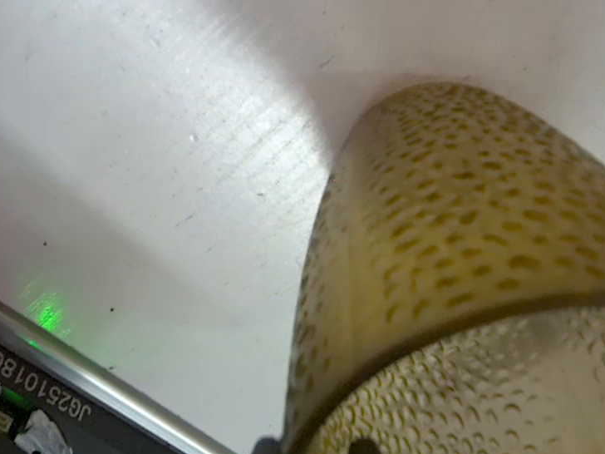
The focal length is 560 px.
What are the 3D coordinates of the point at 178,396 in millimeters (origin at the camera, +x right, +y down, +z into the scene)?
(-41, 51, 195)

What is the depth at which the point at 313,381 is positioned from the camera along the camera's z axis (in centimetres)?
8.1

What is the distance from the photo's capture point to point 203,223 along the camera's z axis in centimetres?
15.3

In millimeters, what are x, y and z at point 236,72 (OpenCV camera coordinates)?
(-15, -34, 127)

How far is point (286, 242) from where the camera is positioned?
15.7cm

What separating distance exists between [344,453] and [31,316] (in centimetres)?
11.1

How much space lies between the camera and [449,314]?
0.234ft

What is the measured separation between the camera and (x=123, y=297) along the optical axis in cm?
16.9

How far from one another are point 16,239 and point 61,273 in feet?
0.050

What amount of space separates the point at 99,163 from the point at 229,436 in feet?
0.361

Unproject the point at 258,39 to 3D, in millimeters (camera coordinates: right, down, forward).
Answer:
(-10, -40, 123)

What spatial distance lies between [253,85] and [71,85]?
0.140ft

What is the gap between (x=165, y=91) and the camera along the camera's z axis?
0.427 feet

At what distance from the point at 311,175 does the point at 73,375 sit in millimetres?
103

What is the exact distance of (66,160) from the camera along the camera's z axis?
0.141 m

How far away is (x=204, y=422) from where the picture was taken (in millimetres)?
204

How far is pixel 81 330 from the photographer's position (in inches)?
6.98
